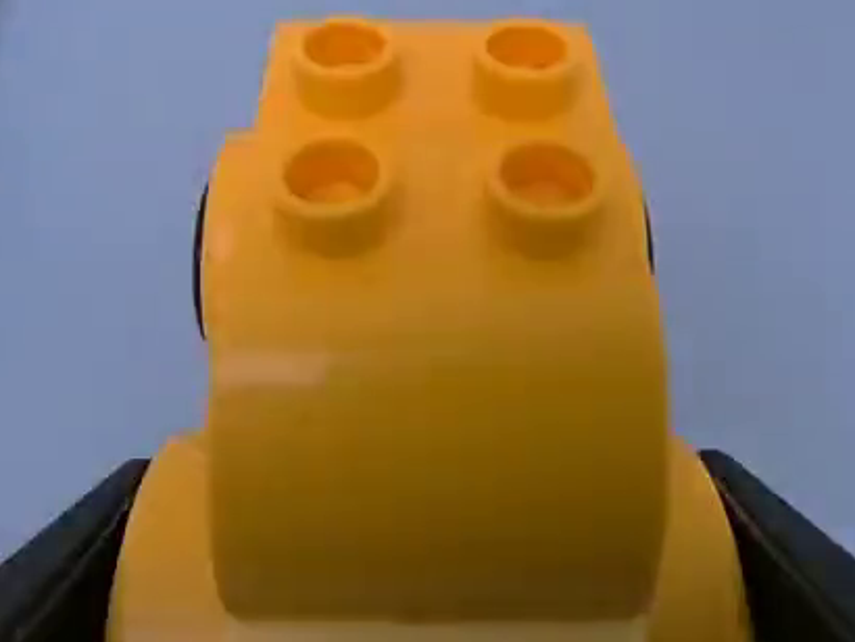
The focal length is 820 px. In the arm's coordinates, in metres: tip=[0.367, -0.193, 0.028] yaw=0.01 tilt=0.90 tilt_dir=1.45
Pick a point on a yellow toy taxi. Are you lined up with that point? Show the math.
Yellow toy taxi: pixel (436, 465)
Where the gripper would land if lowered straight down: (434, 503)
Gap right in the picture: about -0.005 m
Gap up in the picture: about -0.001 m
Picture right, in the arm's axes = (cos(yaw), sin(yaw)) = (cos(0.01), sin(0.01)) = (1.000, 0.010)
Picture up, in the arm's axes = (-sin(yaw), cos(yaw)) = (-0.010, 1.000)
Move = gap right * picture right + gap up * picture up = -0.005 * (1.000, 0.010) + (-0.001) * (-0.010, 1.000) = (-0.005, -0.001) m
Goal = tip + move = (0.367, -0.193) + (-0.005, -0.001) = (0.362, -0.194) m
Length of the move = sqrt((-0.005)^2 + (-0.001)^2) = 0.005 m
Lined up (within 0.02 m)? 0.005 < 0.02, so yes
